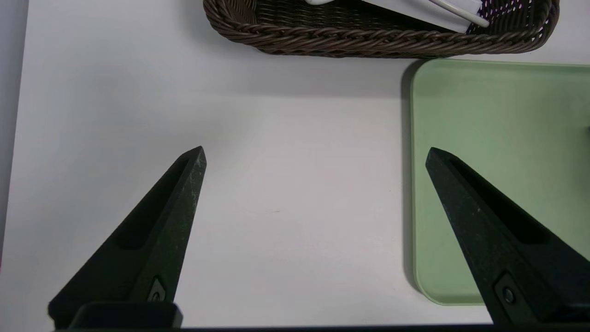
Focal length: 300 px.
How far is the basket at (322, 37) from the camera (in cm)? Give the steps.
Actual span ≈ 28.0 cm
Edge pixels: (215, 29), (553, 29)
Span in the image = 553 - 215 = 338 px
Depth = focal length * actual span / span in the image = 300 * 28.0 / 338 = 24.9 cm
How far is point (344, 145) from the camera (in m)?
0.331
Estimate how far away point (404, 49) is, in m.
0.244
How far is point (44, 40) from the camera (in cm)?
32.6
